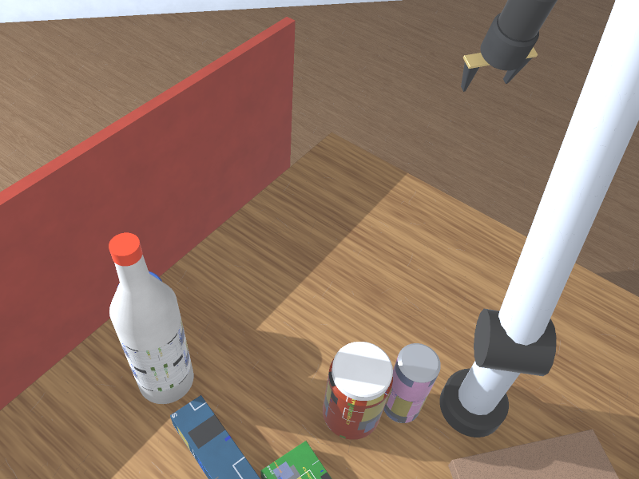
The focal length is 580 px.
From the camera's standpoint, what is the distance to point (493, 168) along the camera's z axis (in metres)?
2.274

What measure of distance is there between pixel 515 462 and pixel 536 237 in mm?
339

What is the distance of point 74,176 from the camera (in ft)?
2.670

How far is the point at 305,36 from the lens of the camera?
2790 mm

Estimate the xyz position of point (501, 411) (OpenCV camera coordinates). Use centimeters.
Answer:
(24.4, 23.1, 77.3)

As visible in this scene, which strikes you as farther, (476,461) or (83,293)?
(83,293)

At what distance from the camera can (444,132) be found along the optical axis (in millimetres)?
2395

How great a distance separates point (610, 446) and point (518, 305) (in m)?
0.334

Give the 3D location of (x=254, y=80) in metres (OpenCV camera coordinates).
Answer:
(-0.119, -0.292, 1.053)

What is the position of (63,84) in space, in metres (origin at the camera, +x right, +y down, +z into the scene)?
(-1.083, -0.657, 2.435)

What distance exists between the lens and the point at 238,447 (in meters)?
0.755

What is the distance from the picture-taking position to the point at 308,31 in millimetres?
2819

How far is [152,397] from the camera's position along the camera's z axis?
0.772 metres

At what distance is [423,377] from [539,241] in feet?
0.730

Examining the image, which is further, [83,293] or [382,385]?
[83,293]

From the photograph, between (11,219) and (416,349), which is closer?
(416,349)

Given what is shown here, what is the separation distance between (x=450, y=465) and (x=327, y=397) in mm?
186

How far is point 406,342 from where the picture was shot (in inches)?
34.27

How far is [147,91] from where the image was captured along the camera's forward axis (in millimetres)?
2441

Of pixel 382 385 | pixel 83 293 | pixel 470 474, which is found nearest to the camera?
pixel 382 385

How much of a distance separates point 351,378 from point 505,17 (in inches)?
22.89

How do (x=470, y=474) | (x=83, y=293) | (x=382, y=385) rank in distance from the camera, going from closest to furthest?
(x=382, y=385) → (x=470, y=474) → (x=83, y=293)

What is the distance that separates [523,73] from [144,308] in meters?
2.533
